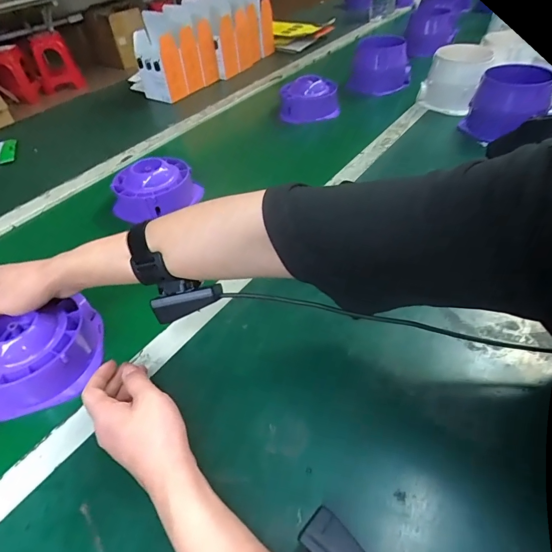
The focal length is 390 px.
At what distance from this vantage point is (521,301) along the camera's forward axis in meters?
0.33

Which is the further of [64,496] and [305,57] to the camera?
[305,57]

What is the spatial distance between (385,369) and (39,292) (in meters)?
0.36

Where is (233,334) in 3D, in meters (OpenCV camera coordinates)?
(-0.050, 0.068, 0.446)

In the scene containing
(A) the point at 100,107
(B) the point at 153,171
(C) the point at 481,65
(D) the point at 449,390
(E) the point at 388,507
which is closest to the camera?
(E) the point at 388,507

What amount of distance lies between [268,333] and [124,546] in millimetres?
226

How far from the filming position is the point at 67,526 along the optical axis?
0.32m

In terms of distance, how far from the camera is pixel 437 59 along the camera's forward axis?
2.580 feet

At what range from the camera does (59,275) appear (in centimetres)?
37.9

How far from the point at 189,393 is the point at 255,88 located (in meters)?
0.88

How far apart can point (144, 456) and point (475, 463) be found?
0.28 meters

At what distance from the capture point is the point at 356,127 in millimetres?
1045

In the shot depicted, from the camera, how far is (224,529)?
10.40 inches

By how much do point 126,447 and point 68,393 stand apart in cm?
16.2

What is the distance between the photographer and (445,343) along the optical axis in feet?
1.34

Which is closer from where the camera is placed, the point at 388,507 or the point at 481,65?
the point at 388,507

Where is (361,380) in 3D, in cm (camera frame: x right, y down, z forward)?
(8.5, 10.5, 38.4)

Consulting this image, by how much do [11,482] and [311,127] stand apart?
93.4 cm

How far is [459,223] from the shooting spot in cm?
29.5

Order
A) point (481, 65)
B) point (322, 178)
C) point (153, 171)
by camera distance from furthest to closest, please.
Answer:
point (322, 178) → point (481, 65) → point (153, 171)

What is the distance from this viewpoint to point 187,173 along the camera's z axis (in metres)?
0.64

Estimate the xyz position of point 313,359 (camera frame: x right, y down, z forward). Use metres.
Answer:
(0.041, 0.090, 0.413)

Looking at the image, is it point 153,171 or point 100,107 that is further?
point 100,107
